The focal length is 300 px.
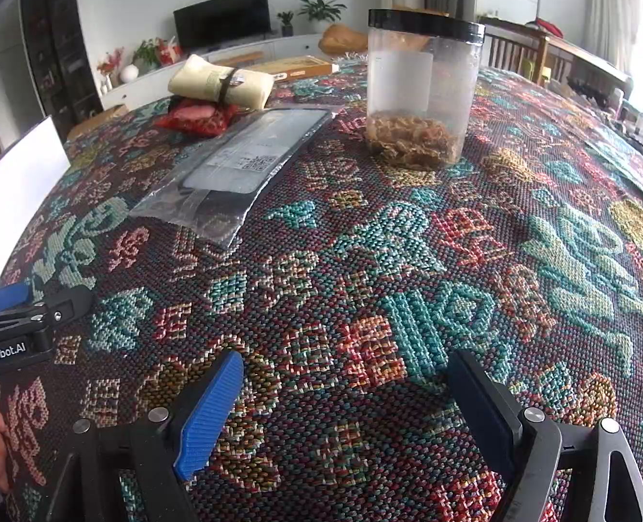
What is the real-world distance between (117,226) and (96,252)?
29 millimetres

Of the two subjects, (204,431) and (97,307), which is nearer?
(204,431)

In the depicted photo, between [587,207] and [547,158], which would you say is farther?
[547,158]

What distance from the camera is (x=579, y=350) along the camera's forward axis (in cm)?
10.2

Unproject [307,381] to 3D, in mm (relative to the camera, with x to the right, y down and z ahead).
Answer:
(-6, 48, 113)

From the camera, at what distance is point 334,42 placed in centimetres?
164.3

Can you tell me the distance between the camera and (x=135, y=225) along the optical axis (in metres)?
0.199

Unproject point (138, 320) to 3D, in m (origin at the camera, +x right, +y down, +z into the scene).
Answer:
(-0.102, 0.031, 0.140)

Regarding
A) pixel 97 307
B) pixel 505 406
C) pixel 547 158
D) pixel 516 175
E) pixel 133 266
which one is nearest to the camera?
pixel 505 406

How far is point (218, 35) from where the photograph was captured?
2.059m

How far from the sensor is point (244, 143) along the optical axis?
23.8cm

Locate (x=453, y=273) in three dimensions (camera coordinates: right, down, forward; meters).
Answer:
(0.067, 0.006, 0.142)

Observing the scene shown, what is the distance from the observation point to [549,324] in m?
0.114

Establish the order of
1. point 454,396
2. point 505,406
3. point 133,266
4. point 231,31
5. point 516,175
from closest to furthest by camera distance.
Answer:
point 505,406, point 454,396, point 133,266, point 516,175, point 231,31

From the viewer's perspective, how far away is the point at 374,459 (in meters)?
0.089

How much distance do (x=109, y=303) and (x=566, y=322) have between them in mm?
262

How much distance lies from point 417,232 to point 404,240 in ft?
0.034

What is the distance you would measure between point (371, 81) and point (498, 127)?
0.182 metres

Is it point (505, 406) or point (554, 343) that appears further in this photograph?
point (554, 343)

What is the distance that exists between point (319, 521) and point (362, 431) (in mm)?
39

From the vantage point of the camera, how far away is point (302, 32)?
86.10 inches

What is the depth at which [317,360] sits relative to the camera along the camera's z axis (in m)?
0.119

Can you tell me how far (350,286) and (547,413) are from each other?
112 mm
